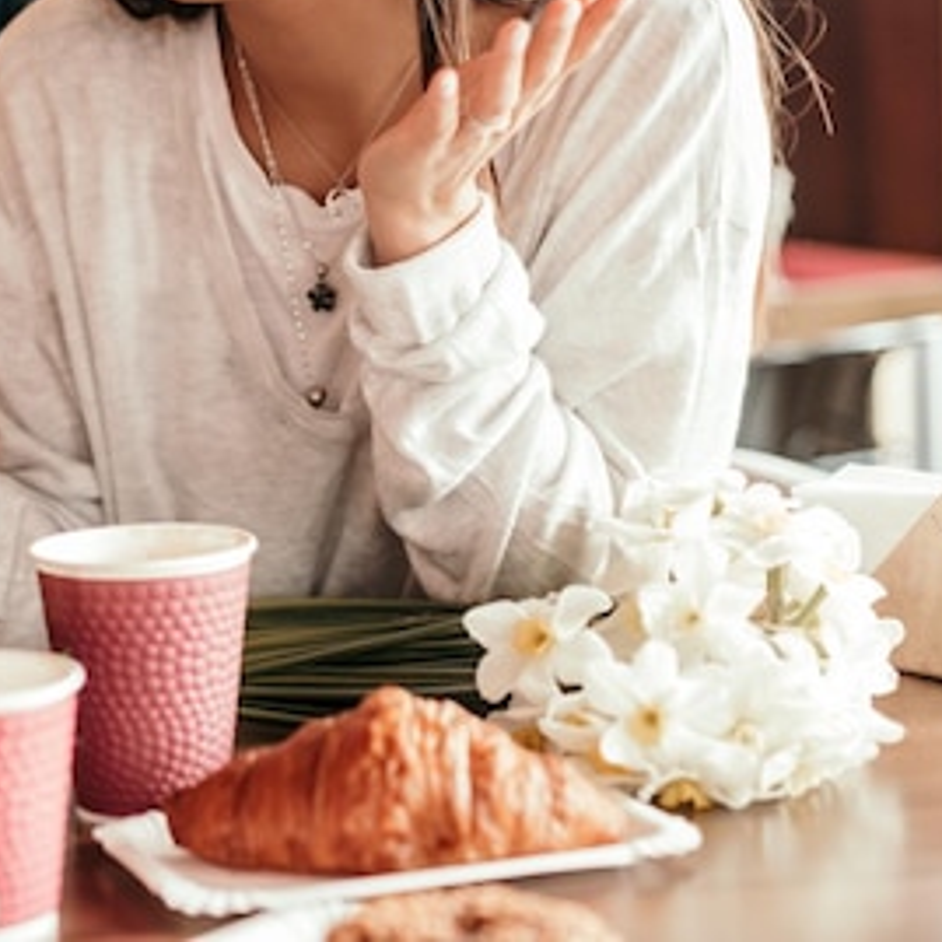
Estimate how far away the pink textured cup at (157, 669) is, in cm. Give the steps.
Edges: (142, 523), (142, 813)
True span ≈ 12.4 cm
Span in pixels = 813 − 523 = 290 px
Focal length ≈ 2400 px
Distance from the camera = focal length × true span ÷ span in pixels = 2400 × 12.4 ÷ 290 = 102.6 cm
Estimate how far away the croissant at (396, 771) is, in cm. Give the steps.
Edges: (175, 843), (611, 791)
True span ≈ 17.4 cm
Span in pixels = √((611 − 175)² + (843 − 791)²) = 439 px
Distance from the camera = focal length × true span ÷ span in pixels = 2400 × 17.4 ÷ 439 = 95.1 cm
